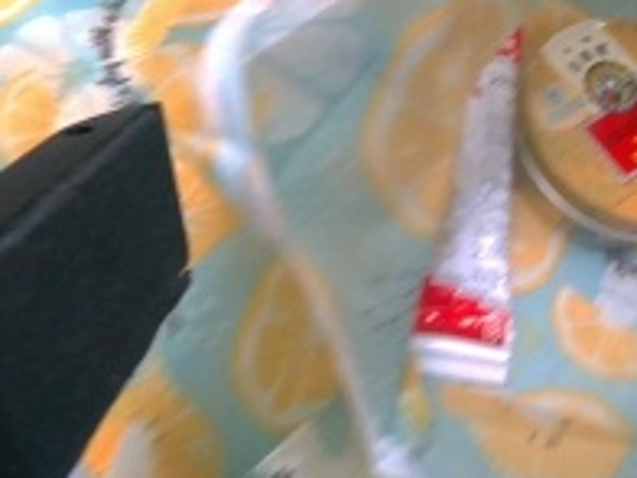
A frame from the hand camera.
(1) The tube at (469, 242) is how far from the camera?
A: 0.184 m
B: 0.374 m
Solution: A
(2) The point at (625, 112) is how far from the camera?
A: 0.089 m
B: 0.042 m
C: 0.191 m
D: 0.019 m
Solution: C
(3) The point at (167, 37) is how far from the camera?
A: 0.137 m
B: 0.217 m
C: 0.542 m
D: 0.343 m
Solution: B
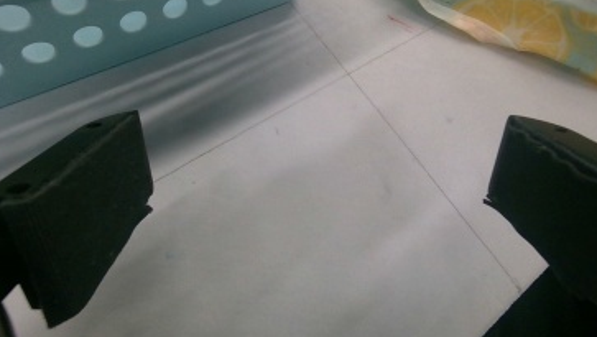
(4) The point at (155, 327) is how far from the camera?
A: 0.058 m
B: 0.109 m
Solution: B
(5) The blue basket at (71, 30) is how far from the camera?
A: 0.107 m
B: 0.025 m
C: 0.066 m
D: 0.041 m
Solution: A
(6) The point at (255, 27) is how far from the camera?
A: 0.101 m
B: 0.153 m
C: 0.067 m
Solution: B
